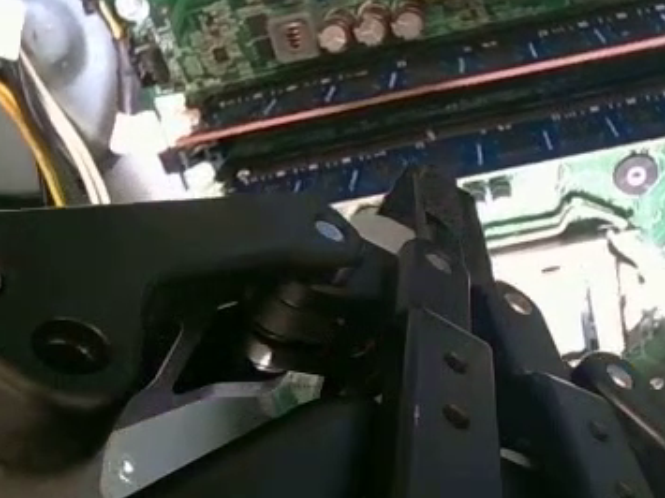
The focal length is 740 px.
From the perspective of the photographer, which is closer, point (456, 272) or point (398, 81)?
point (456, 272)

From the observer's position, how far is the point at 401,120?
19.0cm

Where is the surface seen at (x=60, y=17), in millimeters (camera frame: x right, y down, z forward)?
(-73, -63, 207)

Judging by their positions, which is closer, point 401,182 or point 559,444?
point 559,444

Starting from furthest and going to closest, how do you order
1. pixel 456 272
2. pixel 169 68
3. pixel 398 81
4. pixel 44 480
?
pixel 169 68 > pixel 398 81 > pixel 456 272 > pixel 44 480

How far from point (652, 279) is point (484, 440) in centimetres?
15.4

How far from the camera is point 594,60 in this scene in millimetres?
174

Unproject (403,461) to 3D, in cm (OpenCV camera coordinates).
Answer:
(0.7, 2.0, 7.1)

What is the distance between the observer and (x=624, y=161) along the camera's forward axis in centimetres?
19.4

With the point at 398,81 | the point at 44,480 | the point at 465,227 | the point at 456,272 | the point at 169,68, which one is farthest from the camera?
the point at 169,68

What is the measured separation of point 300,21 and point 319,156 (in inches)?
1.34

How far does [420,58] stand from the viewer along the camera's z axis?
0.17m

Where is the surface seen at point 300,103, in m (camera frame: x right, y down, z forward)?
(-0.007, -0.033, 0.171)

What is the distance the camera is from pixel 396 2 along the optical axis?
0.18 meters

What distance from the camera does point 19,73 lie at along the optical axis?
206mm

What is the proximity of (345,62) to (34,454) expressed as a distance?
13.4 centimetres

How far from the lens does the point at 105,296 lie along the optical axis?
7.8 cm

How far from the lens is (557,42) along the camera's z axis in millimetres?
162

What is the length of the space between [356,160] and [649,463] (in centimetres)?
10.8

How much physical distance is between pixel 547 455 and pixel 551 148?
0.317ft

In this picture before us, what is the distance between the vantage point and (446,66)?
16.7 cm

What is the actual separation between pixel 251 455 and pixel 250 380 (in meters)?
0.03

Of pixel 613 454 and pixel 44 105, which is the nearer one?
pixel 613 454
